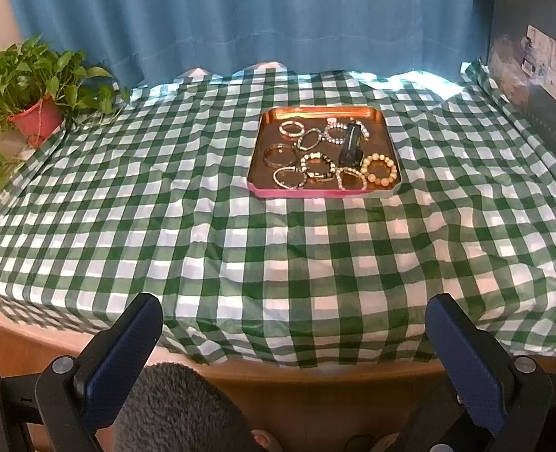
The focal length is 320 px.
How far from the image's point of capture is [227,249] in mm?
456

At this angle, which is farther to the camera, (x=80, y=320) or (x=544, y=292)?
(x=80, y=320)

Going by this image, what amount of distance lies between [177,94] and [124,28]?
0.244 m

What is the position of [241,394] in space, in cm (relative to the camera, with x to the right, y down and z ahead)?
(-10.1, 45.4, 78.1)

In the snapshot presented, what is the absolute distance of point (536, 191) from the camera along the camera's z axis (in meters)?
0.442

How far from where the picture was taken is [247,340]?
399 millimetres

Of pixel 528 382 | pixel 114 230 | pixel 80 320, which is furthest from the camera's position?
pixel 114 230

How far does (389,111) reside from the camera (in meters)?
0.643

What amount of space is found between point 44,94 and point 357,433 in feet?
3.789

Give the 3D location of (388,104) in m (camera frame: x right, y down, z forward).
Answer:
(0.249, -0.271, 0.659)

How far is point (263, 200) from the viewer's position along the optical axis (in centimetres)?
50.6

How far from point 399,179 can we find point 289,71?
0.484 metres

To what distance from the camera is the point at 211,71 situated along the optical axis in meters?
0.790

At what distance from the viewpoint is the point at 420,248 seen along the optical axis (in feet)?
1.369

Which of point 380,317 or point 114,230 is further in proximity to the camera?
point 114,230

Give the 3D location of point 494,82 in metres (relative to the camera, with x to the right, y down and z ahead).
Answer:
(0.549, -0.354, 0.625)

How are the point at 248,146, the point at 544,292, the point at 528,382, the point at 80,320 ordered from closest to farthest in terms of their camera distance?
the point at 528,382 < the point at 544,292 < the point at 80,320 < the point at 248,146

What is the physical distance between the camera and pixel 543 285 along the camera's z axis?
342 mm

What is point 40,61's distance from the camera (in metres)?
0.534

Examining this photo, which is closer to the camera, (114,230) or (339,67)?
(114,230)

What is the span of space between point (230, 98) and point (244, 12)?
227mm

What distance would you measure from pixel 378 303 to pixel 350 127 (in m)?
0.292

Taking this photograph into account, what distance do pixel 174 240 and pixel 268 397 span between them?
21.31 inches
